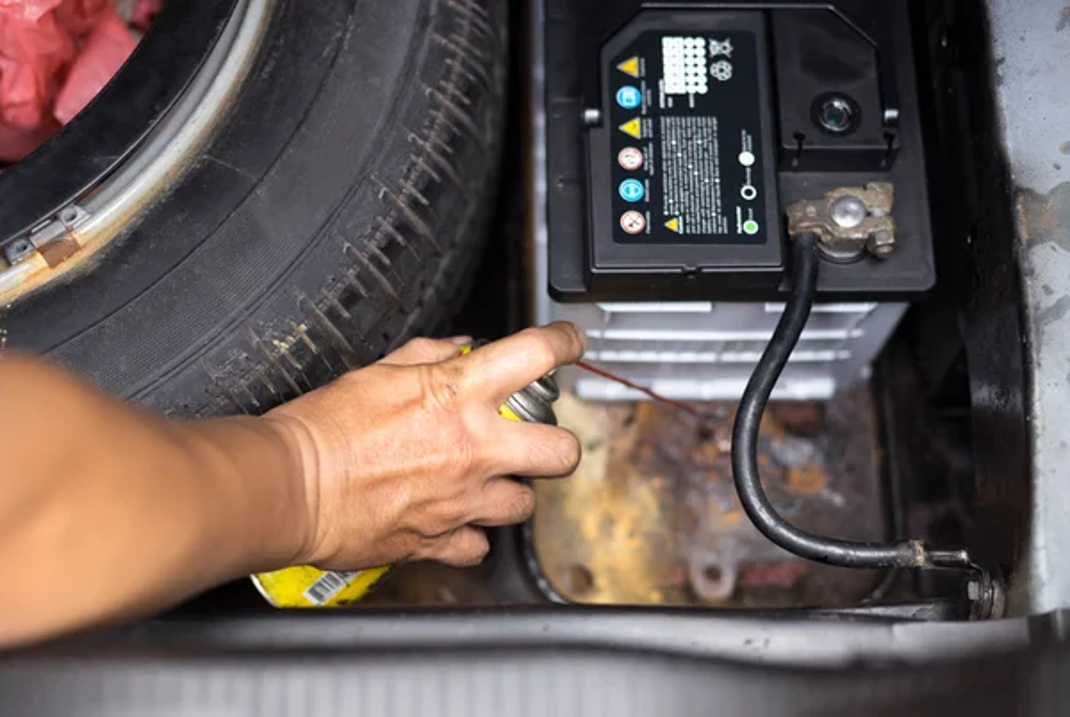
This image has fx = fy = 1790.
I want to know how far the battery top cover seen at (687, 150) is from the battery terminal seen at (849, 222). In cm, please. Number only. Answer: 8.5
Determine the physical width of the battery terminal. In cm, please. Number only. Answer: 3.5
